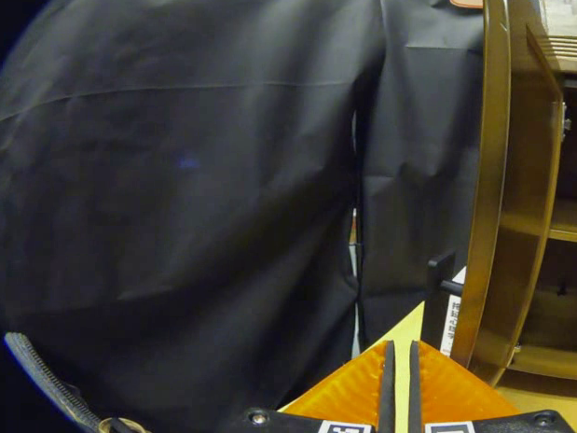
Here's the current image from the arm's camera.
<question>Say how much deeper the point at (387, 78) sits than the black cloth wall located at (185, 147).</question>
<answer>Approximately 105 millimeters.</answer>
<question>Say how much deeper the point at (301, 261) sits than the point at (222, 229).</question>
<answer>Approximately 101 millimeters.</answer>
<question>Say how much deeper the point at (346, 329) sits than the point at (259, 86).</question>
<answer>Approximately 268 millimeters.</answer>
<question>Give me the range from the camera to the point at (346, 182).</question>
<answer>Approximately 630 millimeters.</answer>
<question>the depth at the point at (428, 71)?</question>
<answer>Approximately 548 millimeters.</answer>
<question>The point at (346, 329) is how far from the point at (301, 261)?</question>
<answer>Approximately 306 millimeters.</answer>
